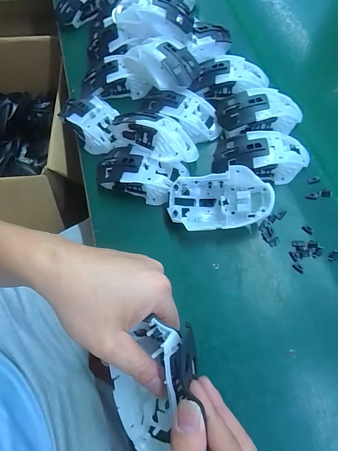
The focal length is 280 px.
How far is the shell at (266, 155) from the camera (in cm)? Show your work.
Endpoints: (217, 146), (308, 165)
Physical size ≈ 11.6 cm
Size in pixels = √((308 - 217)² + (165 - 146)²) = 93 px
Depth = focal length × physical size / size in pixels = 280 × 11.6 / 93 = 34.9 cm
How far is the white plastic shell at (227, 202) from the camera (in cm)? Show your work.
Endpoints: (167, 212), (273, 188)
Physical size ≈ 12.6 cm
Size in pixels = √((273 - 167)² + (212 - 188)²) = 109 px
Depth = focal length × physical size / size in pixels = 280 × 12.6 / 109 = 32.4 cm
